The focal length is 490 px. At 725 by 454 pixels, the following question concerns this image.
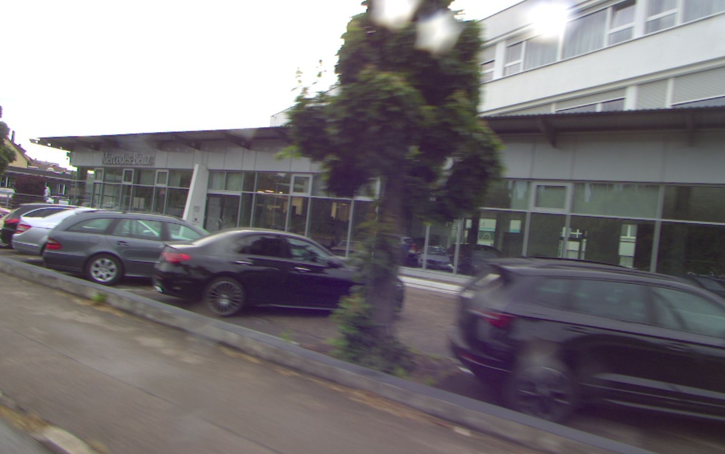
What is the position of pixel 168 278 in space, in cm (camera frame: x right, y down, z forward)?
(-306, 79, 780)

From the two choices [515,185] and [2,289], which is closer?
[2,289]

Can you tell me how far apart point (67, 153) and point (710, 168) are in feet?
119

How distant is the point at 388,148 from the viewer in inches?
216

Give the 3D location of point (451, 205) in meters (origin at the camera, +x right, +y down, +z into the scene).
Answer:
(1.17, -0.27, 6.36)

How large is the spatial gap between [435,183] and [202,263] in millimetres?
3942

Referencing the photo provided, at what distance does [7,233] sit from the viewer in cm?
1338

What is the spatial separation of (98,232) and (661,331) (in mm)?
10957

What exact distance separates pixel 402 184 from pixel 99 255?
263 inches

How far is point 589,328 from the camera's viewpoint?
4.74 m

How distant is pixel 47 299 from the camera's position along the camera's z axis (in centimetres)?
679

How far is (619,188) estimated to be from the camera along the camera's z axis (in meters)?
13.9

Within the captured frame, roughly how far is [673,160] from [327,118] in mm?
11191

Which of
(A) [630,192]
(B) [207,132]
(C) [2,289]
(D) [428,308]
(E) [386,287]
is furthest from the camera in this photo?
(B) [207,132]

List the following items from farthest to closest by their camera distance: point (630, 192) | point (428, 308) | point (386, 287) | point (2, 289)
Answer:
point (630, 192)
point (428, 308)
point (2, 289)
point (386, 287)

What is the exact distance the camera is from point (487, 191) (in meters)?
6.63

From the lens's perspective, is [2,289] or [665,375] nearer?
[665,375]

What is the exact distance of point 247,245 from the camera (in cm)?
838

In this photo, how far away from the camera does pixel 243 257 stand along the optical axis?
8.26 meters

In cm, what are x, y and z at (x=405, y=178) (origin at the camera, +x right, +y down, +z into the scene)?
(57, -61, 640)

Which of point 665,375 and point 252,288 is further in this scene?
point 252,288

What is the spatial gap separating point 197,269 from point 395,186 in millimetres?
3625

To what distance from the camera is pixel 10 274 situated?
8336 mm
